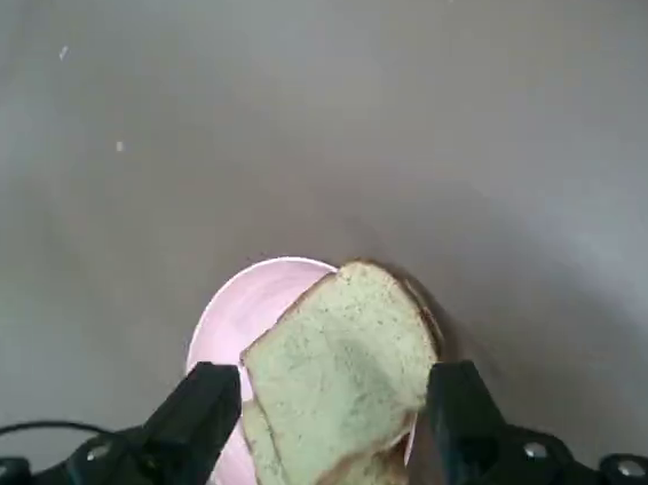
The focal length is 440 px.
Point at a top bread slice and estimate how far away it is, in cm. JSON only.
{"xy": [342, 365], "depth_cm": 28.4}
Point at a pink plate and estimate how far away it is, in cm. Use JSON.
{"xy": [255, 296], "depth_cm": 36.0}
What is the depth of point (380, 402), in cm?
26.7
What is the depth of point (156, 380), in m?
0.421
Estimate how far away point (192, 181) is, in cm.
42.6
